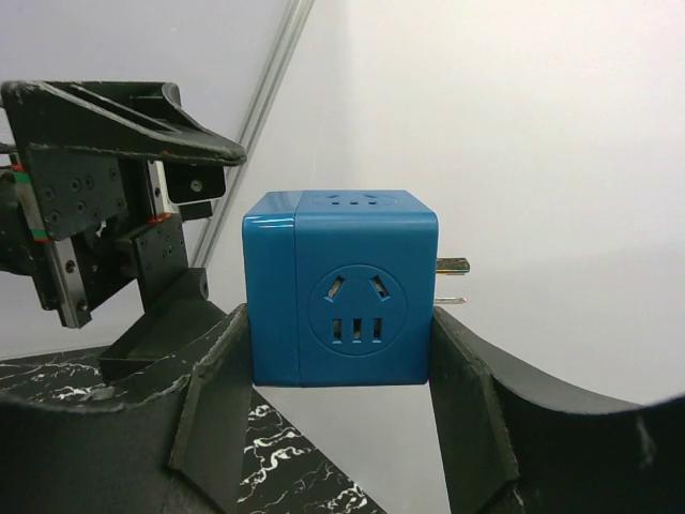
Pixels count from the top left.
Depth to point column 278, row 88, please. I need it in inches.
33.1
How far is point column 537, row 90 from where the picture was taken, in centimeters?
58.7
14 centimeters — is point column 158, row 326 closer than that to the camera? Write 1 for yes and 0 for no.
0
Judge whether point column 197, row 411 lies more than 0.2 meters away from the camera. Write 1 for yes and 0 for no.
0
